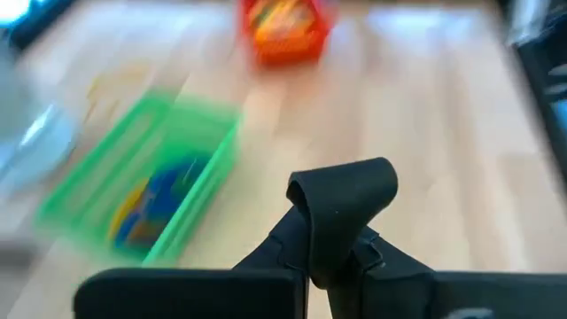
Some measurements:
What is the distance between the camera and the surface at (376, 148)?
a. 12.1 inches b. 18.4 inches
a. 12.1 inches
Looking at this photo, what's the depth of the surface at (400, 238)?
a. 17.2 inches b. 10.0 inches
b. 10.0 inches
What's the camera's distance to the surface at (328, 79)?
a. 14.7 inches b. 29.2 inches
a. 14.7 inches
For this image, is the surface at (406, 229) less than 20 inches away from the camera?
a. Yes b. No
a. Yes
The surface at (480, 191) is how far from the camera?
a. 39.1 inches b. 10.7 inches c. 20.5 inches
b. 10.7 inches
What is the distance between the camera and the surface at (522, 183)?
a. 6.0 inches b. 10.8 inches c. 3.3 inches d. 19.4 inches
b. 10.8 inches
How far away does the surface at (86, 120) sit from the point where this was shot?
a. 26.4 inches b. 14.2 inches
b. 14.2 inches
